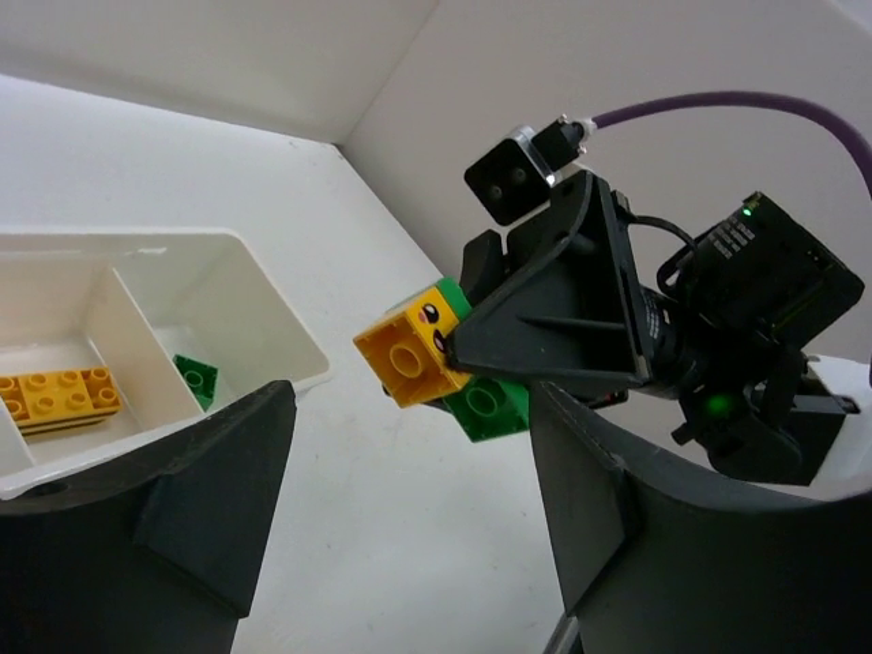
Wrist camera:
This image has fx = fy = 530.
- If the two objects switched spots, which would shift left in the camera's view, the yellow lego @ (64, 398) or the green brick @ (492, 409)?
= the green brick
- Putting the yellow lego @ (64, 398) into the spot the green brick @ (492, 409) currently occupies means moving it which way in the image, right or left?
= right
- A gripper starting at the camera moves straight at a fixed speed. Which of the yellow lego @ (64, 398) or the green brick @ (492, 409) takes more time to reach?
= the yellow lego
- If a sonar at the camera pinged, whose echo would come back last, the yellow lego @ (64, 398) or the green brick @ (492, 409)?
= the yellow lego
